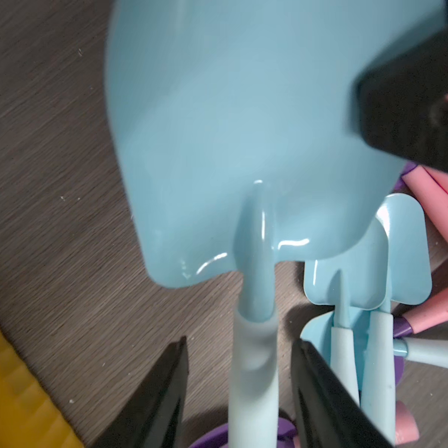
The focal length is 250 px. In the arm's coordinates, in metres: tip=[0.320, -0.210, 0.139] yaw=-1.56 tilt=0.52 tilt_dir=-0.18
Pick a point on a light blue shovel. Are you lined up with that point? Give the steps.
Light blue shovel: pixel (238, 116)
Going straight down, the gripper lands at: (235, 357)
Offset right in the picture: about -0.002 m
Offset up in the picture: about 0.072 m
Picture right, in the arm's axes = (cos(yaw), sin(yaw)) = (cos(-1.56), sin(-1.56)) = (0.011, -1.000)
Picture up, in the arm's axes = (-sin(yaw), cos(yaw)) = (1.000, 0.011)
Move = offset right * picture right + offset up * picture up = -0.002 * (0.011, -1.000) + 0.072 * (1.000, 0.011) = (0.072, 0.003) m
Goal = tip + move = (0.320, -0.210) + (0.072, 0.003) = (0.392, -0.207) m
Distance to move = sqrt(0.072^2 + 0.003^2) = 0.072 m
Lined up (within 0.02 m)? 0.072 >= 0.02, so no
